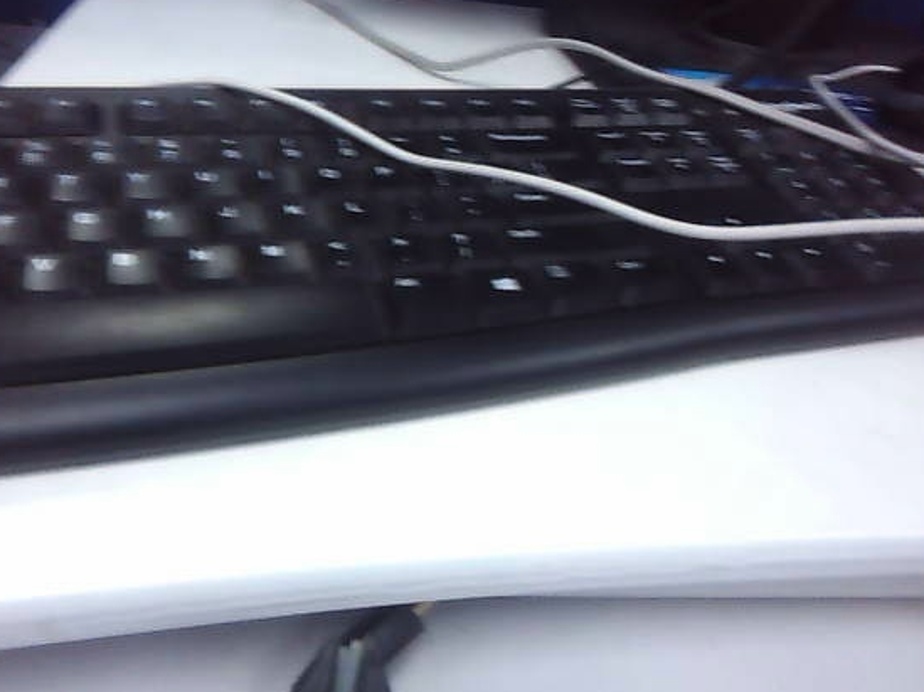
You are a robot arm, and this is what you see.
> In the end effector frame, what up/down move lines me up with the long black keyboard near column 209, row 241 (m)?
0.002 up
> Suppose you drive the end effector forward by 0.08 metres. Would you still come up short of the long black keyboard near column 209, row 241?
yes
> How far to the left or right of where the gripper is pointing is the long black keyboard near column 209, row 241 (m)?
0.050 to the left
